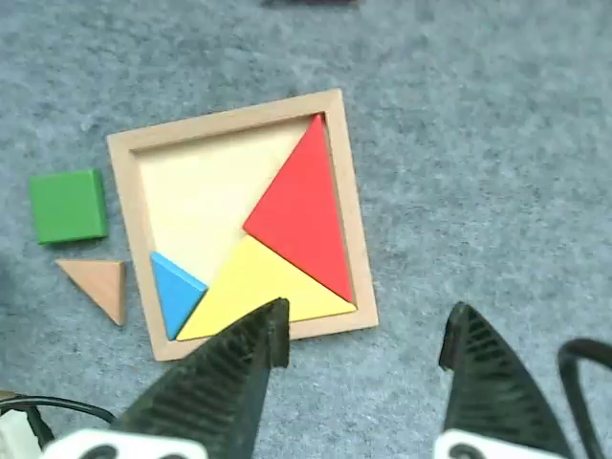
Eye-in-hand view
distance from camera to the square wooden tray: 0.217 meters.
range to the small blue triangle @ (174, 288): 0.226 meters.
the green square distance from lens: 0.225 meters.
